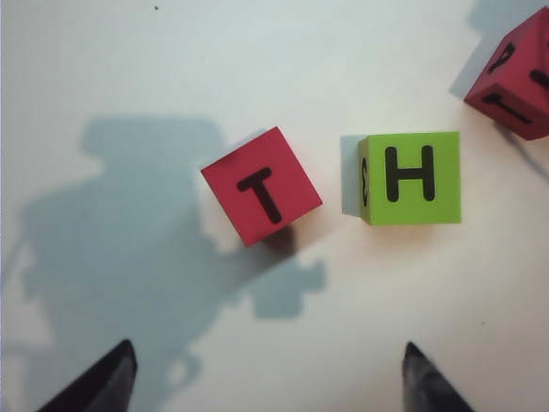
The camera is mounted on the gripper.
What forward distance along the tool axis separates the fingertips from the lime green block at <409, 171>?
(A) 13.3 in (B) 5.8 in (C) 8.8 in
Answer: B
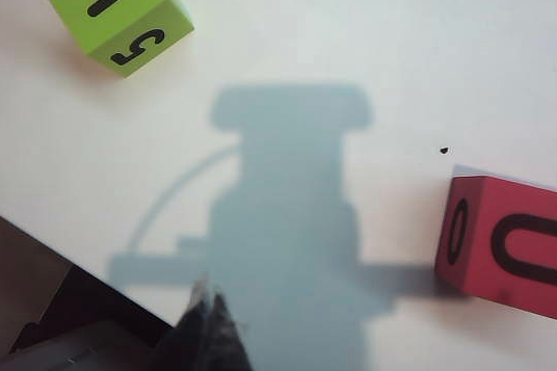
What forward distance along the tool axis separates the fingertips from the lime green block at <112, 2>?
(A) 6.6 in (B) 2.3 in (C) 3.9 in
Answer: A
